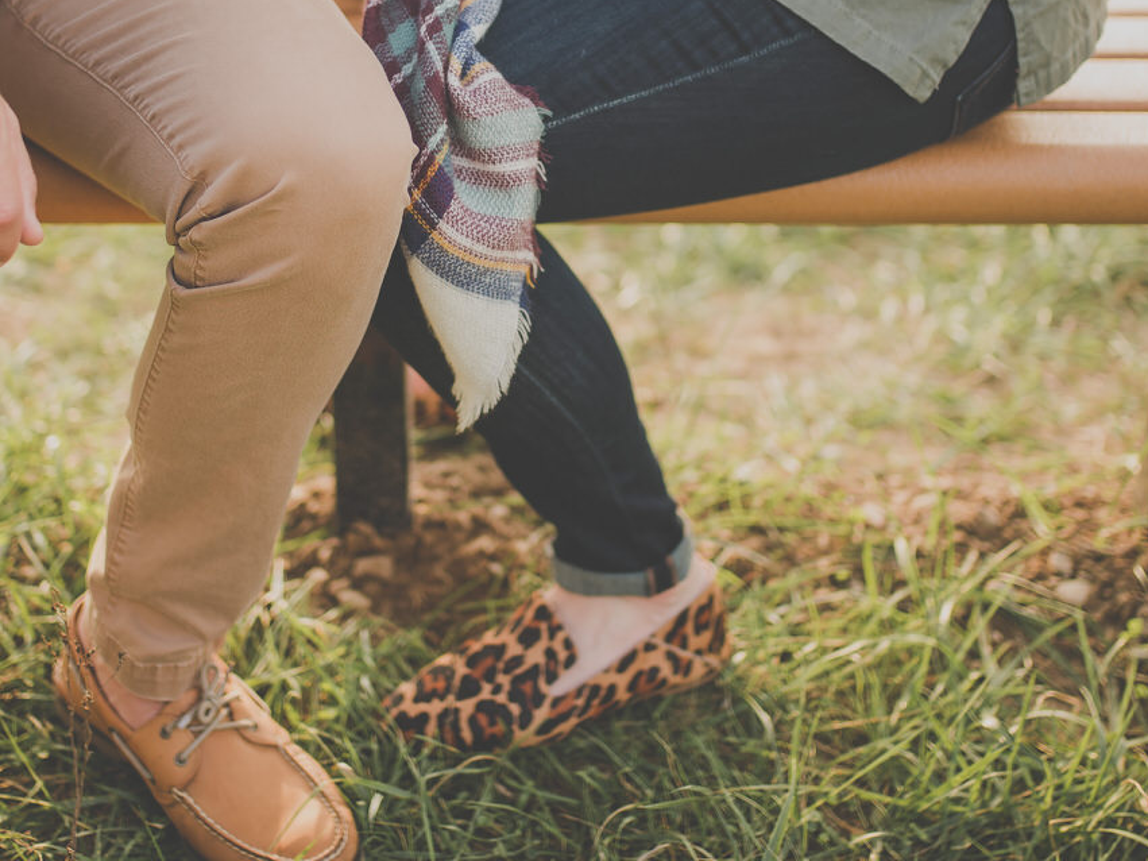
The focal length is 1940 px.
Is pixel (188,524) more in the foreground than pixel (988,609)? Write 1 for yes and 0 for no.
1
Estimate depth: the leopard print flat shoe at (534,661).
4.5 ft
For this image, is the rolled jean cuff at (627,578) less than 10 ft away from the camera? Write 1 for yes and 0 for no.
1
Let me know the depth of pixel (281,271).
3.7 ft
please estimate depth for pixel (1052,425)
6.0 ft
